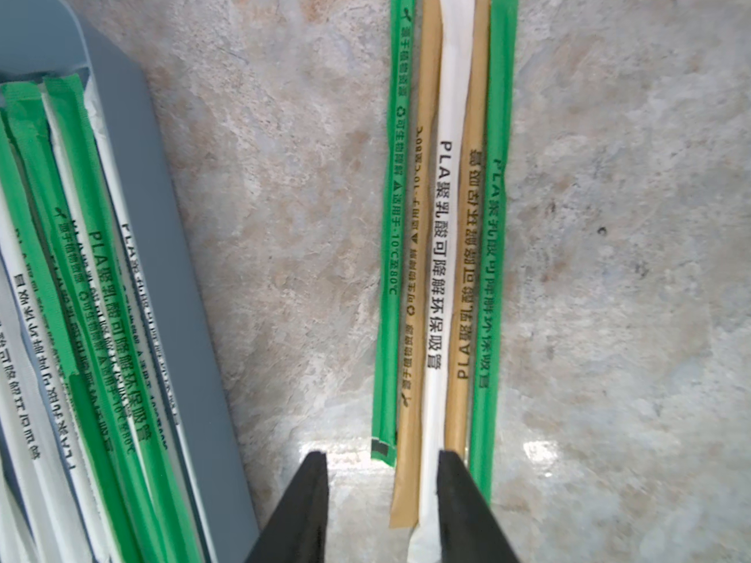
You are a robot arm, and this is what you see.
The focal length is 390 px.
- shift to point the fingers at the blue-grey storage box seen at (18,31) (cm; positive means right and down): (-16, -9)
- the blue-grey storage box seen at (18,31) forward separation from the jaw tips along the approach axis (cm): 11
